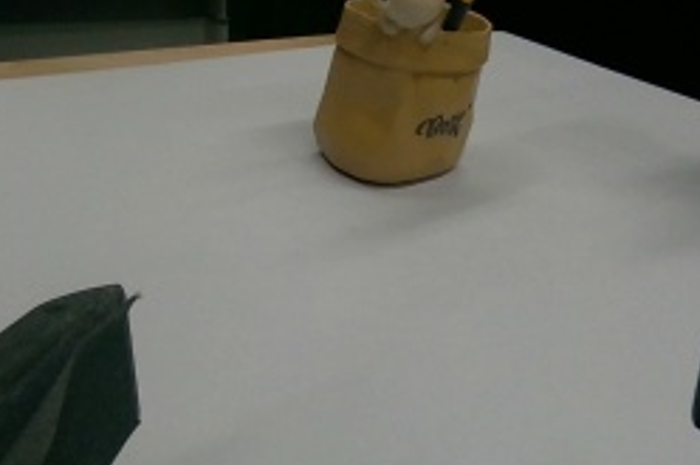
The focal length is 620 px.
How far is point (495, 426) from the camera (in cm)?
19.2
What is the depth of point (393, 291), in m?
0.244
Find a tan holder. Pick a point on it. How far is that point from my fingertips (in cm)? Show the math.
Where the fingertips would meet: at (408, 323), depth ≈ 11.4 cm
Tan holder: at (399, 94), depth ≈ 28.8 cm
Ahead = object depth - fingertip depth = 28.8 - 11.4 = 17.4 cm
Right of the fingertips ≈ 1.0 cm
Down from the fingertips ≈ -9.6 cm
Straight-line distance = √(ahead² + right² + down²) = √(17.4² + 1.0² + (-9.6)²) = 19.9 cm
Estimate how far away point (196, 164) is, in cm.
31.2
